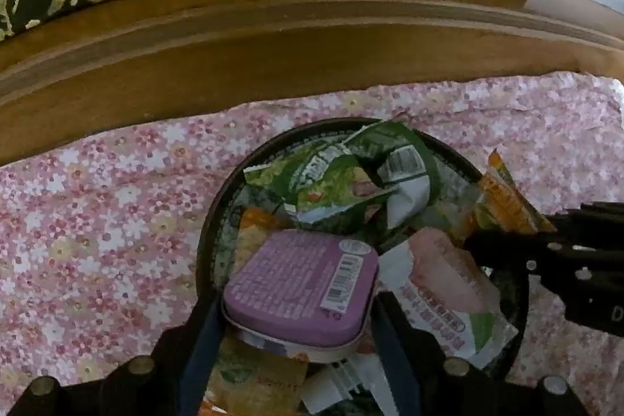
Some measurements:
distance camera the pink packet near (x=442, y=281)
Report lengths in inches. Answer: The camera is 5.5 in from the pink packet near (x=442, y=281).
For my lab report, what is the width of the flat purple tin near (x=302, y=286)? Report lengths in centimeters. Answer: I'd say 4.7 cm.
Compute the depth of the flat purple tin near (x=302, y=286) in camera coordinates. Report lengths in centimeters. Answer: About 11.0 cm.
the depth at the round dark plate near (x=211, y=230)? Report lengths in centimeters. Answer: Estimated at 16.2 cm.
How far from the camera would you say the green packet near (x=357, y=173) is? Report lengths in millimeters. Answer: I'd say 157 mm.
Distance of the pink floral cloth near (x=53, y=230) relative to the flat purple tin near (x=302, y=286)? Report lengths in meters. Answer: I get 0.144 m.
